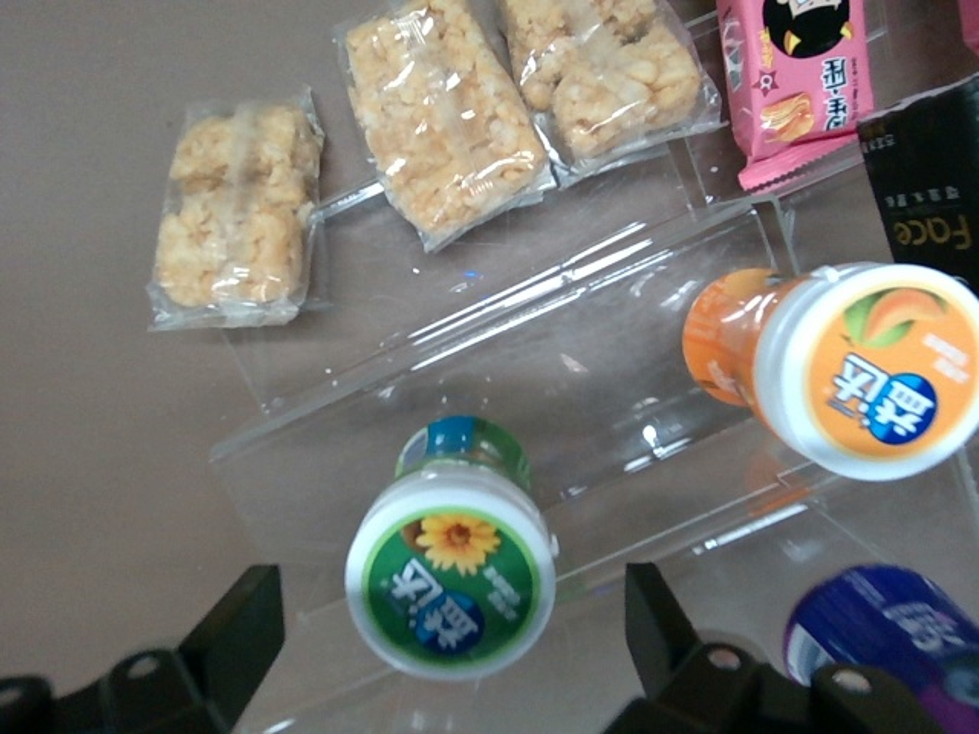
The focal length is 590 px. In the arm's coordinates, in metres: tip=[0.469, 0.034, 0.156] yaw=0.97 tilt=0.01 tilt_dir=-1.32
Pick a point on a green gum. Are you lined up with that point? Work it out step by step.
Green gum: pixel (450, 568)
Where the gripper would land: (459, 570)
Offset right in the image ≈ -0.002 m
Offset up in the image ≈ 0.003 m
Image right, in the arm's axes = (cos(yaw), sin(yaw)) = (cos(0.97), sin(0.97)) = (0.565, 0.825)
Image up, in the arm's axes = (-sin(yaw), cos(yaw)) = (-0.825, 0.565)
Move = offset right · image right + offset up · image up = -0.002 · (0.565, 0.825) + 0.003 · (-0.825, 0.565) = (-0.004, 0.000) m
Target = tip + move = (0.469, 0.034) + (-0.004, 0.000) = (0.465, 0.034) m
Length of the move = √((-0.004)² + 0.000²) = 0.004 m
Lined up (within 0.02 m)? 0.004 < 0.02, so yes
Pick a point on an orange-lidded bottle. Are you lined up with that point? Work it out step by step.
Orange-lidded bottle: pixel (835, 367)
Where the gripper would land: (459, 570)
Offset right in the image ≈ 0.093 m
Offset up in the image ≈ 0.053 m
Image right, in the arm's axes = (cos(yaw), sin(yaw)) = (cos(0.97), sin(0.97)) = (0.565, 0.825)
Image up, in the arm's axes = (-sin(yaw), cos(yaw)) = (-0.825, 0.565)
Move = offset right · image right + offset up · image up = 0.093 · (0.565, 0.825) + 0.053 · (-0.825, 0.565) = (0.009, 0.107) m
Target = tip + move = (0.469, 0.034) + (0.009, 0.107) = (0.478, 0.141) m
Length of the move = √(0.009² + 0.107²) = 0.107 m
Lined up (within 0.02 m)? 0.107 ≥ 0.02, so no
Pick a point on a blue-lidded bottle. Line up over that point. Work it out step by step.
Blue-lidded bottle: pixel (886, 632)
Where the gripper would land: (459, 570)
Offset right in the image ≈ 0.107 m
Offset up in the image ≈ -0.013 m
Image right, in the arm's axes = (cos(yaw), sin(yaw)) = (cos(0.97), sin(0.97)) = (0.565, 0.825)
Image up, in the arm's axes = (-sin(yaw), cos(yaw)) = (-0.825, 0.565)
Move = offset right · image right + offset up · image up = 0.107 · (0.565, 0.825) + (-0.013) · (-0.825, 0.565) = (0.071, 0.081) m
Target = tip + move = (0.469, 0.034) + (0.071, 0.081) = (0.540, 0.115) m
Length of the move = √(0.071² + 0.081²) = 0.108 m
Lined up already (within 0.02 m)? 0.108 ≥ 0.02, so no
